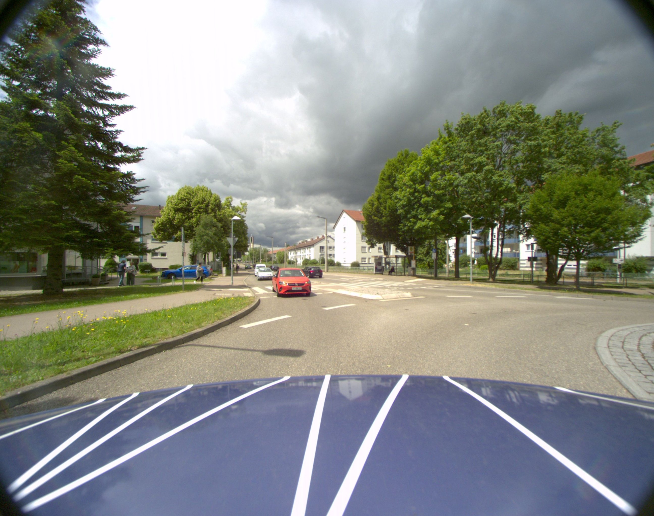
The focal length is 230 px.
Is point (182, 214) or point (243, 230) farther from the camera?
point (243, 230)

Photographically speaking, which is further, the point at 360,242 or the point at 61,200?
the point at 360,242

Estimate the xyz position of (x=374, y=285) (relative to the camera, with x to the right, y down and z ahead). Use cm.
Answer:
(372, 199, 1868)

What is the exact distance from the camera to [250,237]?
69184 mm

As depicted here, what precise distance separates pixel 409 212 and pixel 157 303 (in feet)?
64.9

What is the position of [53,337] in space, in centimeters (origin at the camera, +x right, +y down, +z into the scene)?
(-564, 158, 471)

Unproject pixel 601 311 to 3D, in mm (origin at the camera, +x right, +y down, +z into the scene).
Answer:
(10172, 1896, 8547)

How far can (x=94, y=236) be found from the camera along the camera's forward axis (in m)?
10.7

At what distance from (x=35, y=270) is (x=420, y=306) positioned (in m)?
21.0

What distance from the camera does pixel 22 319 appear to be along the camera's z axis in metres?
6.40

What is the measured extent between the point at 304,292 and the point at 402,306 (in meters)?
4.63

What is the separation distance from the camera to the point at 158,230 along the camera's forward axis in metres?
32.8

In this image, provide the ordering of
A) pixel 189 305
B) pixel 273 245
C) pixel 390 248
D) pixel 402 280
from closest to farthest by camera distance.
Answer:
pixel 189 305 < pixel 402 280 < pixel 390 248 < pixel 273 245

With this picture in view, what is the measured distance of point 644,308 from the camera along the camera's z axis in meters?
9.73

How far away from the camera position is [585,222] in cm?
1184

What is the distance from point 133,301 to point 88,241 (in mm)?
4260

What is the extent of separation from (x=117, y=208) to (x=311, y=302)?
11.9 meters

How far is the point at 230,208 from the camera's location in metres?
51.9

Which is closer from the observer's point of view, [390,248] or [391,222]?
[391,222]

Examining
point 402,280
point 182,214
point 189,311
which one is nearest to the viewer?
point 189,311

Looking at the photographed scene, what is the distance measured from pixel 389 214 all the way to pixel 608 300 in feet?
52.8

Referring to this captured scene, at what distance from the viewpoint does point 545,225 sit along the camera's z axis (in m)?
14.7

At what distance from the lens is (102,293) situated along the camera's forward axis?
41.4 ft
